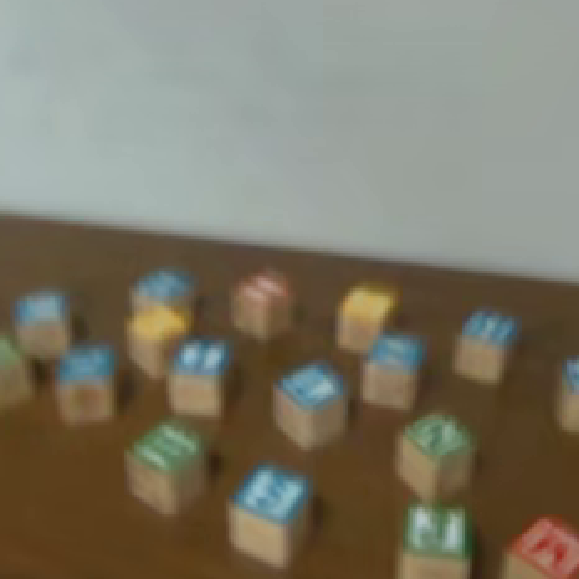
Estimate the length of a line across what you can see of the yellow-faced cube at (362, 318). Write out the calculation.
Actual size ≈ 4.8 cm
Edge pixels: (347, 349), (378, 287)
Apparent size = √((378 − 347)² + (349 − 287)²) = 69 px
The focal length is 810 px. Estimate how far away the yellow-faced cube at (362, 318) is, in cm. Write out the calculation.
Distance from the camera = focal length × actual size / apparent size = 810 × 4.8 / 69 = 56.3 cm
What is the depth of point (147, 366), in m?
0.530
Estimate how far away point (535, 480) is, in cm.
44.7
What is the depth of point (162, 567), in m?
0.397
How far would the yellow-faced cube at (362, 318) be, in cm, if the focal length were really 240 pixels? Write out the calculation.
Distance from the camera = focal length × actual size / apparent size = 240 × 4.8 / 69 = 16.7 cm
